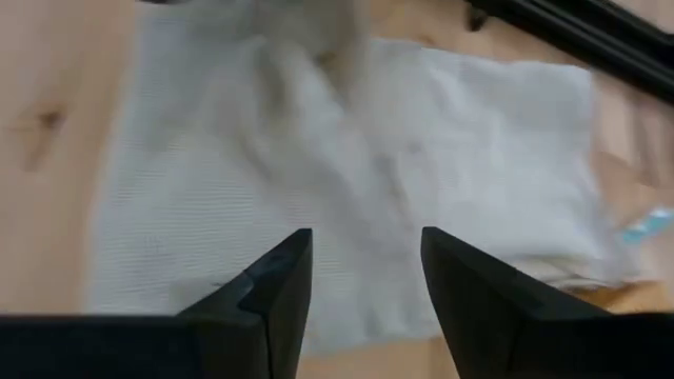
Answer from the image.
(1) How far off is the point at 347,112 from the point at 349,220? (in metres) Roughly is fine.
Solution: 0.07 m
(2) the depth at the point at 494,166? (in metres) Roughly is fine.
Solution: 0.26 m
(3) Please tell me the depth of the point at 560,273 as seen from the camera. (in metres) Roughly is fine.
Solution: 0.25 m
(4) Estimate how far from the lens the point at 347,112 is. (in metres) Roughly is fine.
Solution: 0.23 m
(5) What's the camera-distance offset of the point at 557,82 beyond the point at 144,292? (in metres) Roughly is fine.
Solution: 0.15 m
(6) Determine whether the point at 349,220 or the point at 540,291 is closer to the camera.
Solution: The point at 540,291
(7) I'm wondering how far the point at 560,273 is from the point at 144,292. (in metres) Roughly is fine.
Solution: 0.28 m
